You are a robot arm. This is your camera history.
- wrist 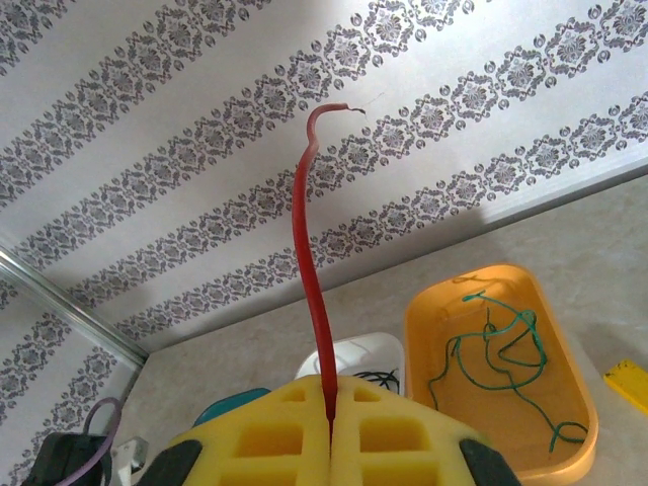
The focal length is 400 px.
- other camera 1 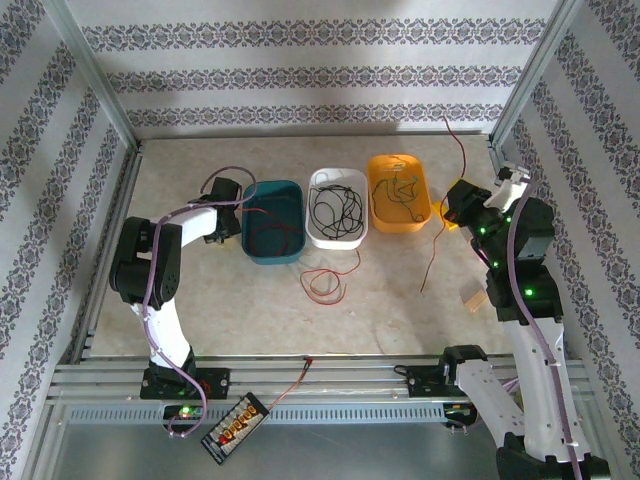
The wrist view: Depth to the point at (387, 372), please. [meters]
0.541 m.
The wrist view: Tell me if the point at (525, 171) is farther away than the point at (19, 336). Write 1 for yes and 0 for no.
0
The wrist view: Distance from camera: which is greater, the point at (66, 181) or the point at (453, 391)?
The point at (66, 181).
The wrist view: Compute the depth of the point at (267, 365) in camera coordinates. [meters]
0.701 m.
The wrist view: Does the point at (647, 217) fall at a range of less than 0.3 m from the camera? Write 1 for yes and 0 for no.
0
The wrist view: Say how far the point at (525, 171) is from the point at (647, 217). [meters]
0.159 m.
